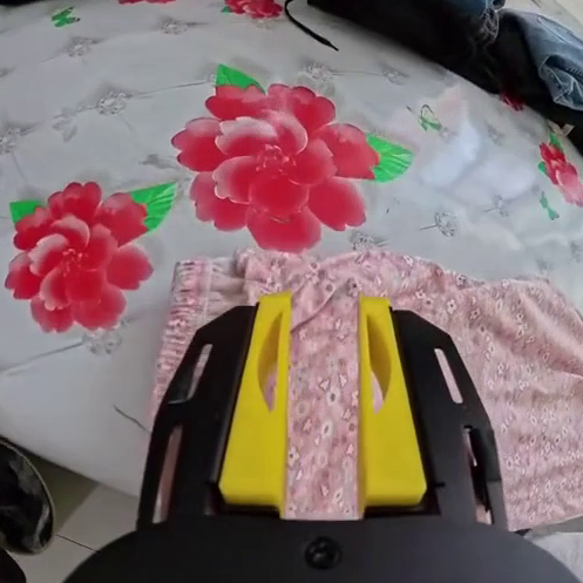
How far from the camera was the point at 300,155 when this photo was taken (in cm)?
29.9

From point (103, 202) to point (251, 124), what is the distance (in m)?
0.152

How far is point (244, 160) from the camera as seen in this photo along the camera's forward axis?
285mm

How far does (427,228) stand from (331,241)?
0.363ft

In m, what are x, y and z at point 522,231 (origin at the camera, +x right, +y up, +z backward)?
(0.300, 0.081, -0.360)

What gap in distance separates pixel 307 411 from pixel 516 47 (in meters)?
0.669

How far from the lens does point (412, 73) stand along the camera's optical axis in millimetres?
384

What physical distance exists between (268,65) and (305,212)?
0.191m

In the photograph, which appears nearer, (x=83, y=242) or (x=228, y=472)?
(x=228, y=472)

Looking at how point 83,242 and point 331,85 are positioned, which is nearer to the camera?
point 83,242

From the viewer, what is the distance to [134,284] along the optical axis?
0.777 feet

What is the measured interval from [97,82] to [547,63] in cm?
66.1

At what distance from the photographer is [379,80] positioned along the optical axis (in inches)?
14.14

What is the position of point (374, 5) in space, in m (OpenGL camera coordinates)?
(0.102, 0.395, -0.344)

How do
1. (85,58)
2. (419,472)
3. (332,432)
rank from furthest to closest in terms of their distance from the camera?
(85,58) → (332,432) → (419,472)

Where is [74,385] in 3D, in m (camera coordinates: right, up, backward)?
(-0.158, -0.066, -0.206)

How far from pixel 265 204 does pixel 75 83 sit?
0.248 m

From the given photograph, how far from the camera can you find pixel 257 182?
0.283 meters

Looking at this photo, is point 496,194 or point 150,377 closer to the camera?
point 150,377

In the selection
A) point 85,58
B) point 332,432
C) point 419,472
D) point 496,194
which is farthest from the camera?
point 496,194

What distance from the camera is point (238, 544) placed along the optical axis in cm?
4.7

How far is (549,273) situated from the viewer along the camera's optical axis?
1.172ft

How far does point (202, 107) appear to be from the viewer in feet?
0.945
